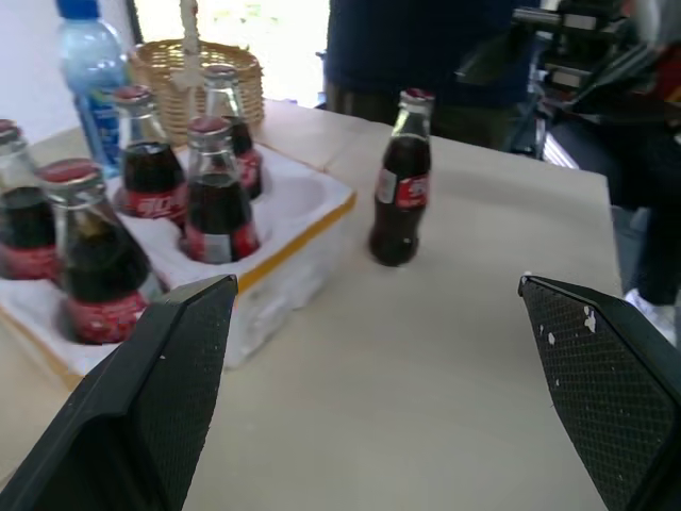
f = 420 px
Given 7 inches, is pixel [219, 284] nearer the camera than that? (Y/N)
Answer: Y
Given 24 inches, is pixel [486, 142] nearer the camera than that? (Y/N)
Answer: N
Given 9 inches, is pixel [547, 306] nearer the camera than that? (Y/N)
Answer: Y
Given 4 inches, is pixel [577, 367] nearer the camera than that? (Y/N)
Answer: Y
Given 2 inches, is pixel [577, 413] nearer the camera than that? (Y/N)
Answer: N
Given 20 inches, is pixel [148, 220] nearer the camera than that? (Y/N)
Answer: Y
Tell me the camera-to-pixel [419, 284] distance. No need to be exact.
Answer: Estimated at 17 inches.
